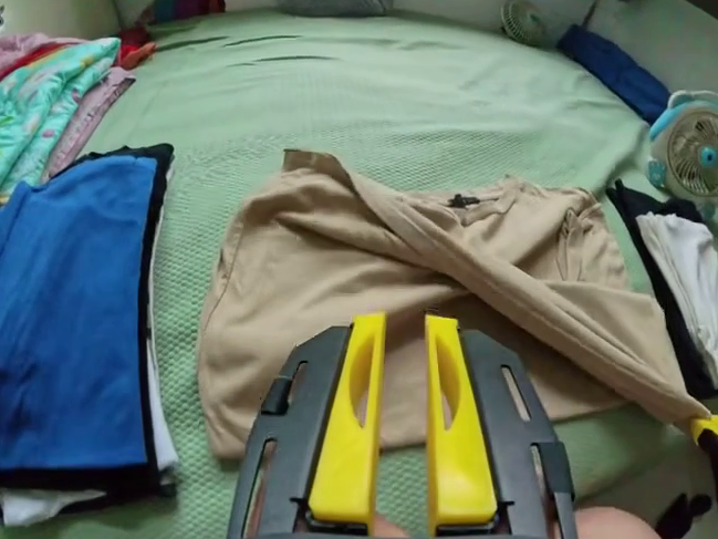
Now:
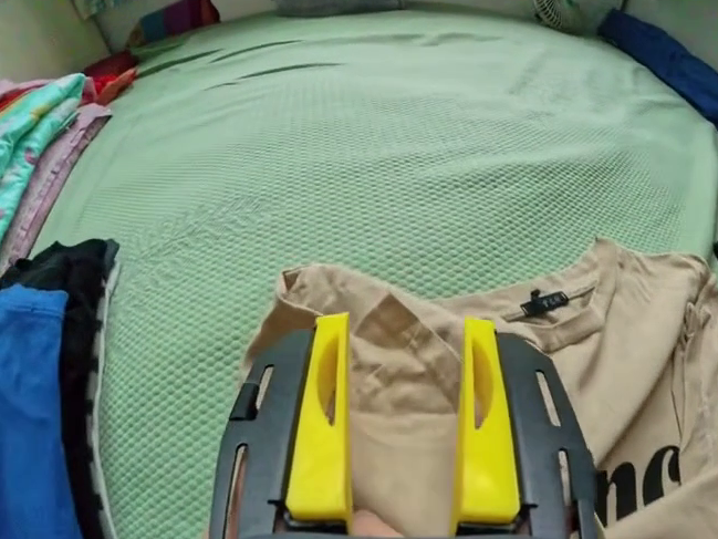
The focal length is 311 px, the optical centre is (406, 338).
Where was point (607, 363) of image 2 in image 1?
[504, 233]
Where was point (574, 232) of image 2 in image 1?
[490, 171]
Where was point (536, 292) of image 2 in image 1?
[458, 195]
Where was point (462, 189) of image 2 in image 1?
[415, 141]
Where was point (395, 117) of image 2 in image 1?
[374, 98]
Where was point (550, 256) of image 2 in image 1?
[470, 181]
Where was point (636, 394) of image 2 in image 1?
[525, 250]
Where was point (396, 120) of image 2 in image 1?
[374, 99]
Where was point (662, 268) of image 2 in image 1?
[553, 194]
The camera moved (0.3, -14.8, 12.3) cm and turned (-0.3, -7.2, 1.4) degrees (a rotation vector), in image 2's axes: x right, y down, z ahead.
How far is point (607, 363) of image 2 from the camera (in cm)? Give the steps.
Match in image 1: (504, 233)
Lens distortion: too large to triangulate
Depth by eye ≈ 20.4 cm
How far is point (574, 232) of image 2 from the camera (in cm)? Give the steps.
Match in image 1: (490, 171)
Lens distortion: too large to triangulate
Depth by eye ≈ 26.7 cm
